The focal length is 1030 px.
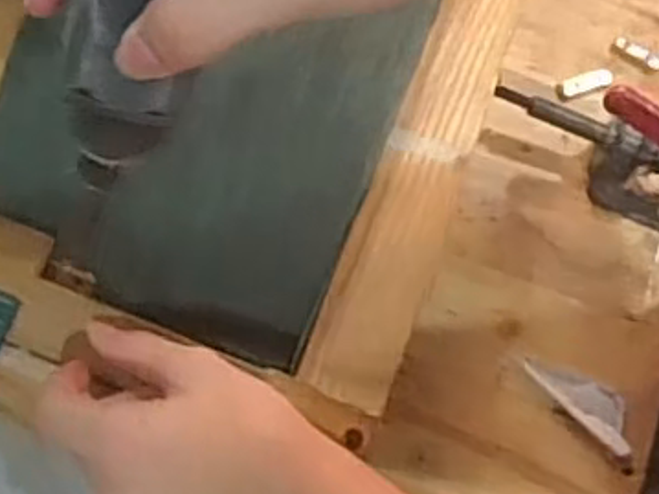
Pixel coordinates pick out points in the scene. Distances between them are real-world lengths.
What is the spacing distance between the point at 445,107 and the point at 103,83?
0.861 ft

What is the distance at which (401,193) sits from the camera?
1.755 ft

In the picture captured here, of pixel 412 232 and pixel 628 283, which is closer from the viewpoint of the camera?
pixel 412 232

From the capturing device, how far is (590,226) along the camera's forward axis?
59.8cm

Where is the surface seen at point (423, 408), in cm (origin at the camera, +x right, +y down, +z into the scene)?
(4.8, 8.4, 56.0)

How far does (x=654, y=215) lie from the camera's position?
1.990ft

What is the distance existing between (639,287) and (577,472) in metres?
0.11

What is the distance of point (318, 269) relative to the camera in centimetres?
52.1

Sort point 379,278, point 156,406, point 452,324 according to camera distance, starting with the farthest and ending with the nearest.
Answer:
point 452,324, point 379,278, point 156,406

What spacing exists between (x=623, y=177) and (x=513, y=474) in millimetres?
177

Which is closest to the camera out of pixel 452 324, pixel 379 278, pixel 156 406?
pixel 156 406

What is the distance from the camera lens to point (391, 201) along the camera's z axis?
533 millimetres

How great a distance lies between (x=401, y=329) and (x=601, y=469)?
0.13 m

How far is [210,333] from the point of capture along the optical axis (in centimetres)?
51.3

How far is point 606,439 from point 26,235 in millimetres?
317

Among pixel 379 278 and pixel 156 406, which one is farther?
pixel 379 278

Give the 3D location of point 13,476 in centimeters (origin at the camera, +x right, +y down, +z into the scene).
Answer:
(-17.1, 12.5, 55.6)

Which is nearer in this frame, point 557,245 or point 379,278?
point 379,278

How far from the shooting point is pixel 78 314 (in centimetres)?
51.0

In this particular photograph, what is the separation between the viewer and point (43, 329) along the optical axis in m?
0.50

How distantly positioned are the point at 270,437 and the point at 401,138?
189 mm

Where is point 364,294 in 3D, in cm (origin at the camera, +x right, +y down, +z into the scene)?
(1.6, 2.3, 51.8)

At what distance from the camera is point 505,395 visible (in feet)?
1.86
